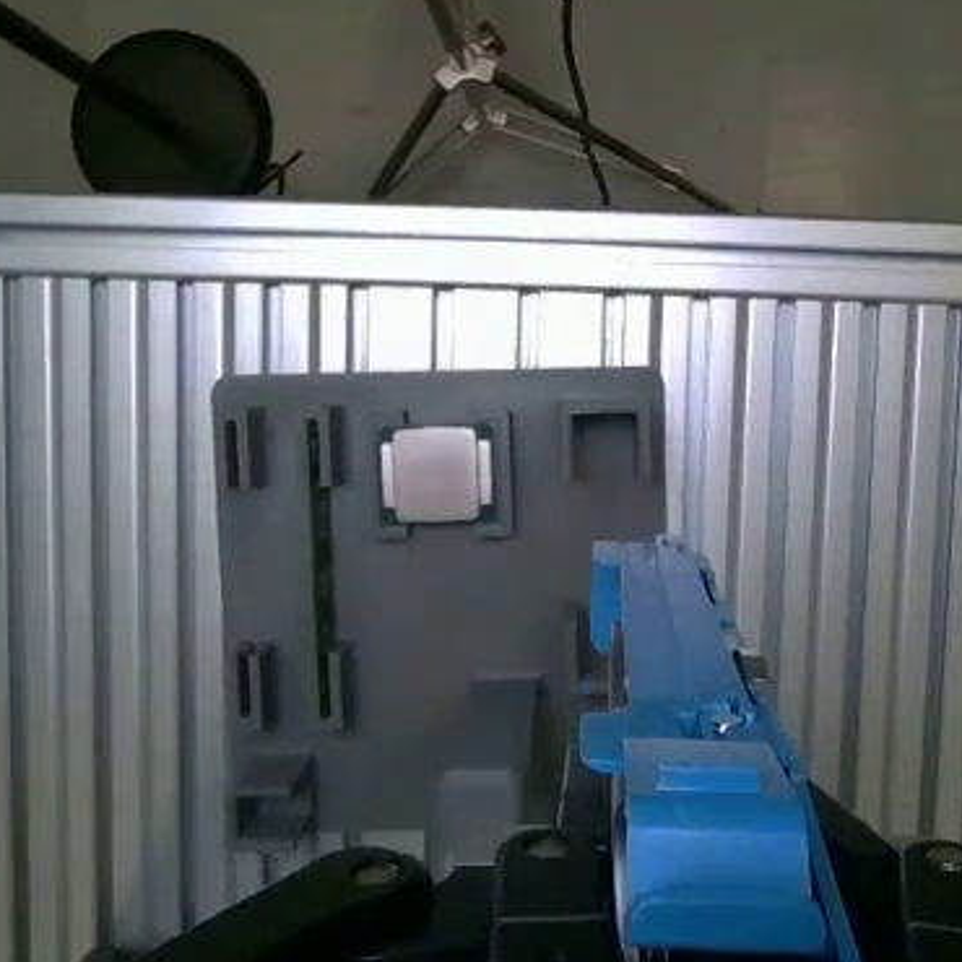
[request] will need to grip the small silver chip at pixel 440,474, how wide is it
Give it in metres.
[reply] About 0.042 metres, judging by the image.
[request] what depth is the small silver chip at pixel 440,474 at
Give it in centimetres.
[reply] The camera is 46.0 centimetres from the small silver chip at pixel 440,474.
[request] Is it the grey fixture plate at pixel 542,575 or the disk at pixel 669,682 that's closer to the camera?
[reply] the disk
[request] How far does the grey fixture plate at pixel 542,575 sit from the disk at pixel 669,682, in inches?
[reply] 12.4 inches or so.
